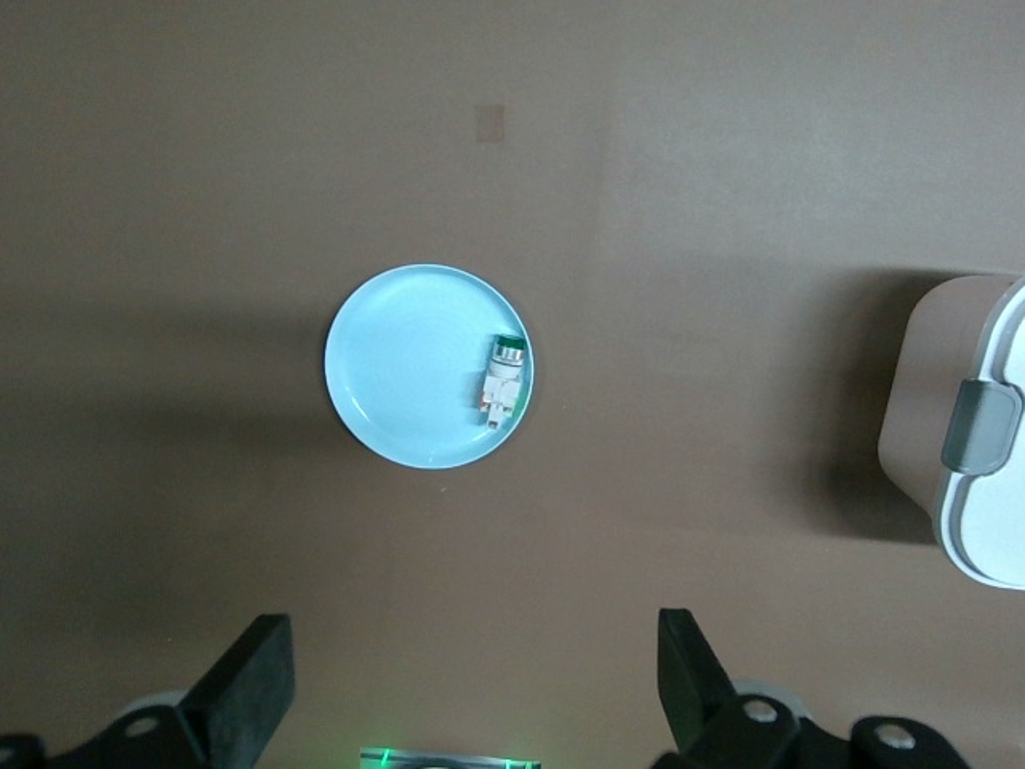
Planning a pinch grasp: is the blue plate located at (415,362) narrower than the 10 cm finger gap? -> no
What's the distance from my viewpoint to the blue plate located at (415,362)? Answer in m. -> around 0.562 m
